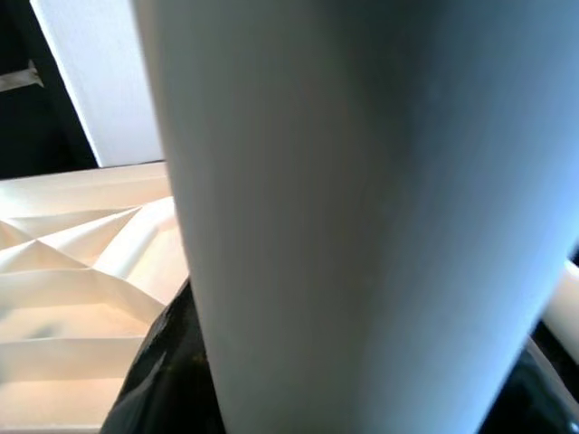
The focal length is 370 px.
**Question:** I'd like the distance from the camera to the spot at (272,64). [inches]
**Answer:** About 1.6 inches.

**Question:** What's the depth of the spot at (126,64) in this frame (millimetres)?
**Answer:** About 567 millimetres.

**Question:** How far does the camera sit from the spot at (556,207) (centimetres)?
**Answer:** About 4.8 centimetres.

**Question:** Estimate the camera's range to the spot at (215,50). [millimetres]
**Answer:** About 41 millimetres.

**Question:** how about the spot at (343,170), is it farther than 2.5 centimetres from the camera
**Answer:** Yes.

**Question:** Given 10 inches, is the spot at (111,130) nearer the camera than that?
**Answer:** No.

